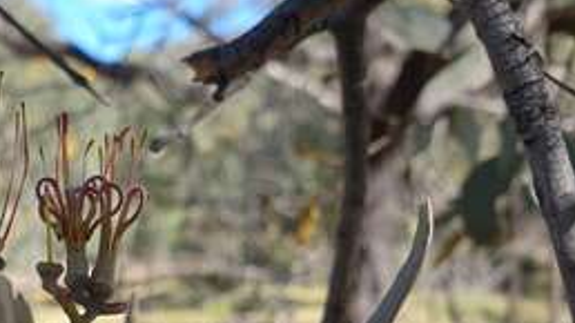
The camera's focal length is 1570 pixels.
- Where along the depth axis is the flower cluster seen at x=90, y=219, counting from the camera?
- I'd estimate 32.7 cm.
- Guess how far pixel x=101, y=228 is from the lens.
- Maybe 32.6 cm.
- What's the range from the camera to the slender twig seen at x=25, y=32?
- Somewhere near 48.1 cm.
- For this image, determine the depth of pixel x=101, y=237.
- I'd say 32.3 cm.
